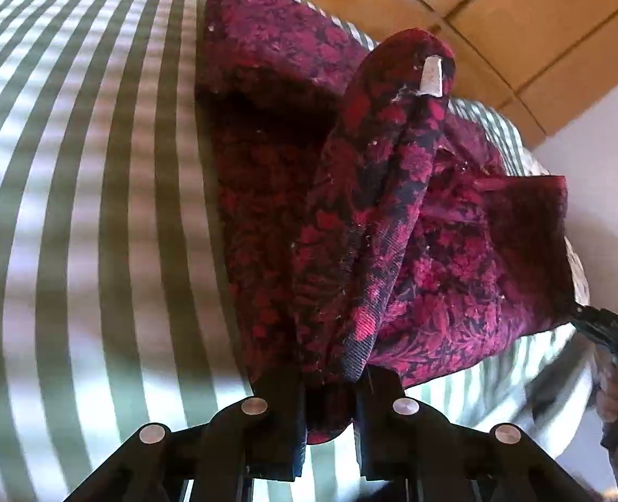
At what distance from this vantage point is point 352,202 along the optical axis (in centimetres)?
8.8

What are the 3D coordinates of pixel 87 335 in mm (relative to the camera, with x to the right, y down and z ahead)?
(-86, 31, 104)

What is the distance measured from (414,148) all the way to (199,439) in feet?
0.305

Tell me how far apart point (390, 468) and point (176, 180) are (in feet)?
0.524

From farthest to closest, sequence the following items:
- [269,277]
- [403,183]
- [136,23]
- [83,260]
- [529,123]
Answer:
[529,123], [136,23], [269,277], [83,260], [403,183]

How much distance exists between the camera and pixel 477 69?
644 mm

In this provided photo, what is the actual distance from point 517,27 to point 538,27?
71 millimetres

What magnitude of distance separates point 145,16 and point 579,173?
124.9 centimetres

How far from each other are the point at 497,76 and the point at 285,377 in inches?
35.35

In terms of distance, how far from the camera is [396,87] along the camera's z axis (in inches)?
3.13

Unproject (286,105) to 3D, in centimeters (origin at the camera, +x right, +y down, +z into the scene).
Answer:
(-1.5, -9.2, 19.6)

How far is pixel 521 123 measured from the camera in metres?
0.847

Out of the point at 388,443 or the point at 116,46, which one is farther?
the point at 116,46

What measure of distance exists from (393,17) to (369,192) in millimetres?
612

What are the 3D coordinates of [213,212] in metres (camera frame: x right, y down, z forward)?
(-0.049, -0.020, 0.167)

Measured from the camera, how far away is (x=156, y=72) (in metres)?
0.192

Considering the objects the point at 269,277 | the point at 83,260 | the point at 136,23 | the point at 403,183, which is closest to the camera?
the point at 403,183

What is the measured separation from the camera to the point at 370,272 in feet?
0.294

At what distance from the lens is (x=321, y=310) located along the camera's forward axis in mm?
93

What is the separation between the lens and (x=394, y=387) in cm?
8.5

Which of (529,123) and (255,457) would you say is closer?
(255,457)

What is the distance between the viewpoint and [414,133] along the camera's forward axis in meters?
0.084

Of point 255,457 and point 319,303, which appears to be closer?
point 255,457
